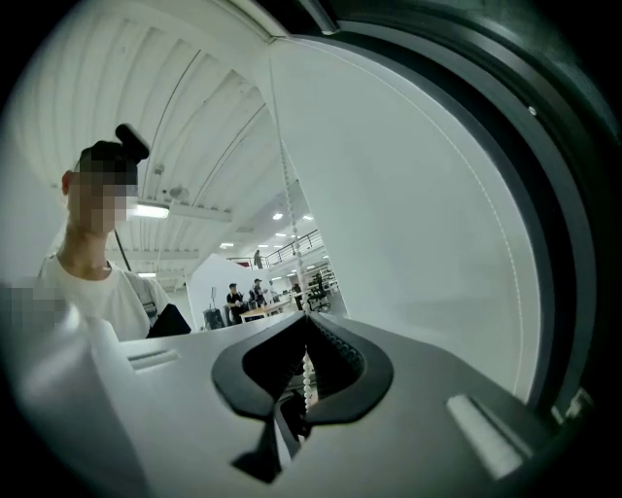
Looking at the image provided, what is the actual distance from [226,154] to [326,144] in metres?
1.537

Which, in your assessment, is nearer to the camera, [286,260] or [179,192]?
[179,192]

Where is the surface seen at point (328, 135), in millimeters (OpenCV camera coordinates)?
(26, -167, 198)

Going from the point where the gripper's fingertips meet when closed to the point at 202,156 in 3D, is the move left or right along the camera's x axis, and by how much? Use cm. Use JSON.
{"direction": "left", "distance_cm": 105.8}

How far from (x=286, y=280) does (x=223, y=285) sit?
1831 mm

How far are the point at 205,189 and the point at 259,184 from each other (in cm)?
69.0

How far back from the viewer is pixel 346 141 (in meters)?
0.182

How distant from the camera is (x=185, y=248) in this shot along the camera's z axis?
251.6cm

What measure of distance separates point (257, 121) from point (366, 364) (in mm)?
1583

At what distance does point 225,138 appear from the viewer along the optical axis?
1.074m

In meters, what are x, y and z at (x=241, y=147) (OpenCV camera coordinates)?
(-0.692, -0.955, 1.229)

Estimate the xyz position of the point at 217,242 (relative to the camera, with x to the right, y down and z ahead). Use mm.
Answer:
(-1690, -11, 2383)

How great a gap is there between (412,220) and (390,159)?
80mm

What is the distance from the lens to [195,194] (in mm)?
1502

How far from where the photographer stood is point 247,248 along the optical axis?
398.5cm

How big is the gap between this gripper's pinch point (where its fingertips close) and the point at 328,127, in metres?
0.254

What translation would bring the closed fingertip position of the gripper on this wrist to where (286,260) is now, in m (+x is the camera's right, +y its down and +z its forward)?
(-0.711, 0.435, 4.079)

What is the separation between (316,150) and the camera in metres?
0.211

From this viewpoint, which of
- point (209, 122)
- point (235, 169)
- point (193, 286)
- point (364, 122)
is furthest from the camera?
point (193, 286)

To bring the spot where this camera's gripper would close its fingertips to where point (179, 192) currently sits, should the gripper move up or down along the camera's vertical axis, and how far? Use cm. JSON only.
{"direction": "up", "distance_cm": 53.0}

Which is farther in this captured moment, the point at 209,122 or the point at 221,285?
the point at 221,285

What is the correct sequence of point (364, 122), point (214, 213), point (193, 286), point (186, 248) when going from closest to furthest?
1. point (364, 122)
2. point (214, 213)
3. point (186, 248)
4. point (193, 286)

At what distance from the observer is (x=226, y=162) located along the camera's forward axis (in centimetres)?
132.7

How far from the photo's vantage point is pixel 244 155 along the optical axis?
1328 mm

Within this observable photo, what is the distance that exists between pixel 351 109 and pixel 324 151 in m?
0.080

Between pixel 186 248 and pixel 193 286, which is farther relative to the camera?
pixel 193 286

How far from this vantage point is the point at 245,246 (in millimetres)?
3969
